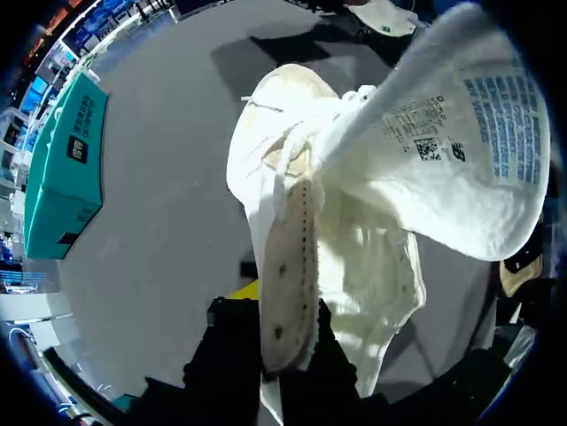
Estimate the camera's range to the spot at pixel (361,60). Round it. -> 9 inches.
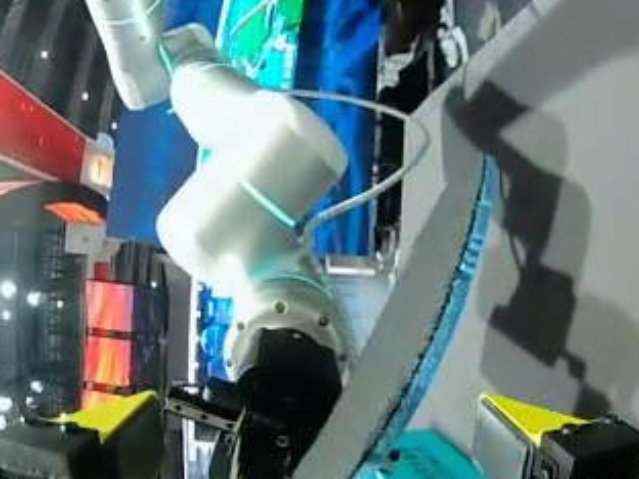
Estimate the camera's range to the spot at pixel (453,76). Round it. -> 27 inches.
